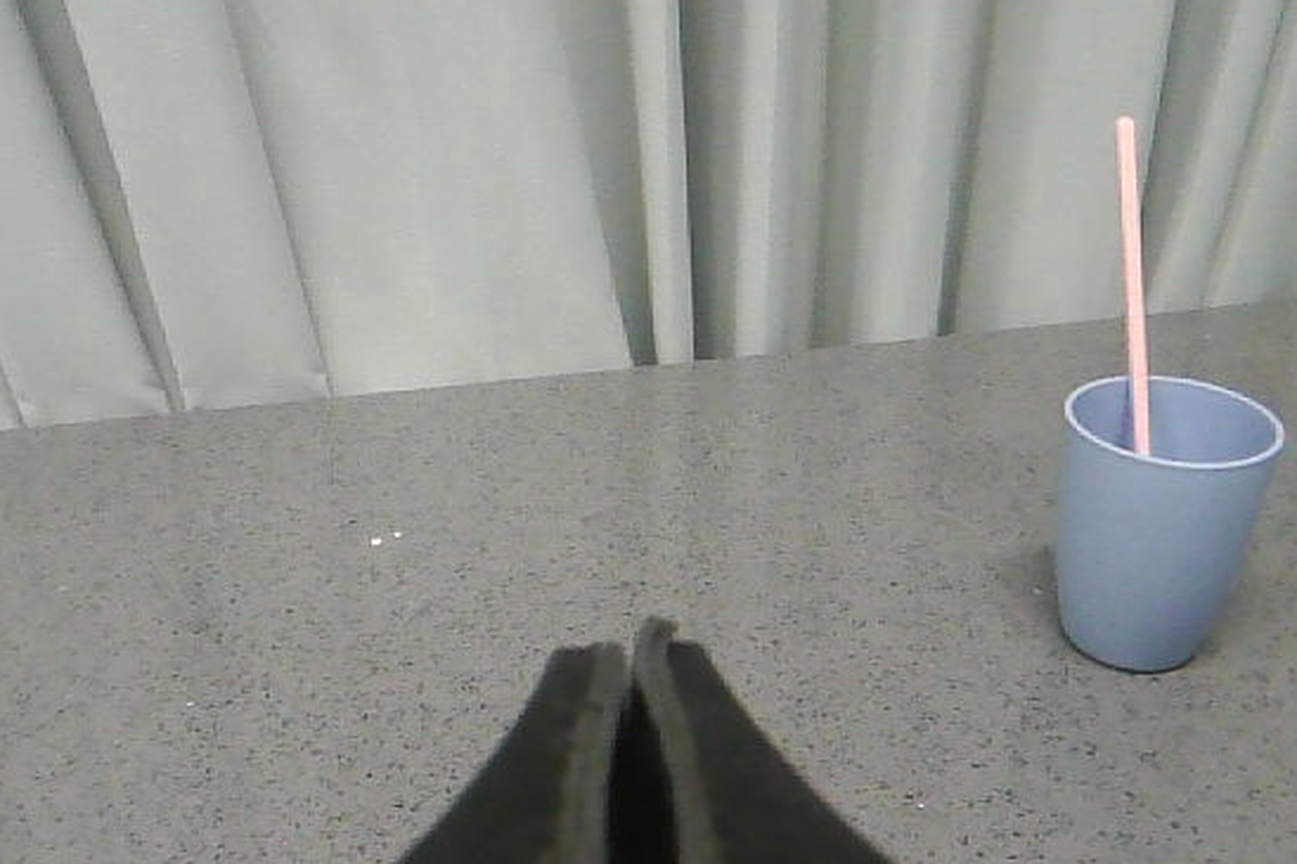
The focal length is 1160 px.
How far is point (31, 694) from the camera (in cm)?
49.3
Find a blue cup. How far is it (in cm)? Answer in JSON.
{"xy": [1156, 529], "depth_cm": 43.5}
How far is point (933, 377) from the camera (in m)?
0.738
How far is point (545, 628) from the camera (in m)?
0.521
